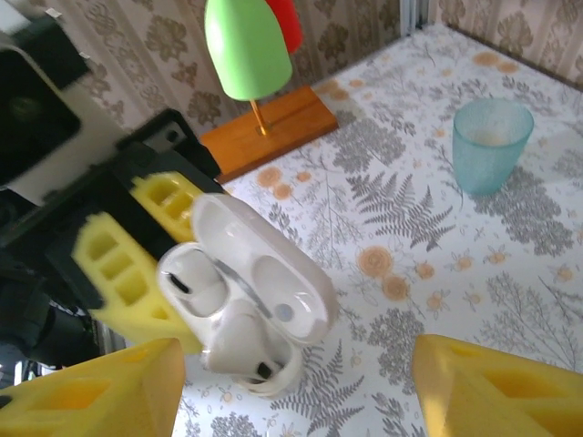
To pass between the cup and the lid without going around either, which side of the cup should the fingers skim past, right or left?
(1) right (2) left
(2) left
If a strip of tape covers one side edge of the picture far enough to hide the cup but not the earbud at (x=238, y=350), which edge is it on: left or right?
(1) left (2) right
(2) right
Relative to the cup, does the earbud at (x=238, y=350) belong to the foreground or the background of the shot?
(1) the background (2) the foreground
(2) the foreground
